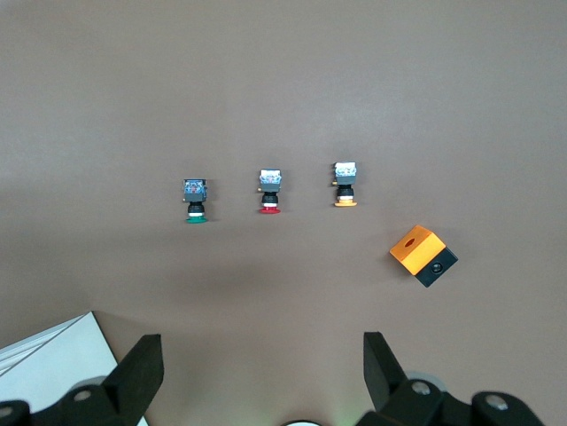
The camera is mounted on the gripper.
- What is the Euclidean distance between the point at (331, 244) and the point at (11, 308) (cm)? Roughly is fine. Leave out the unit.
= 65
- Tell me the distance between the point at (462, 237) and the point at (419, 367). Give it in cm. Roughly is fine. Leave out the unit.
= 27
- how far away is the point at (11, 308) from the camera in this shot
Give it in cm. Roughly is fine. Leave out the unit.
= 68
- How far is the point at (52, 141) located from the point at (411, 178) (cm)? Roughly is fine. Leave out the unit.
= 66
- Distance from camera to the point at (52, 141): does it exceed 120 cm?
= no
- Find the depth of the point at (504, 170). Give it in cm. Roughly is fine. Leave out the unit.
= 61
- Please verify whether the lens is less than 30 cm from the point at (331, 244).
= no
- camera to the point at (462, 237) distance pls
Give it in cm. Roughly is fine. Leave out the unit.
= 63
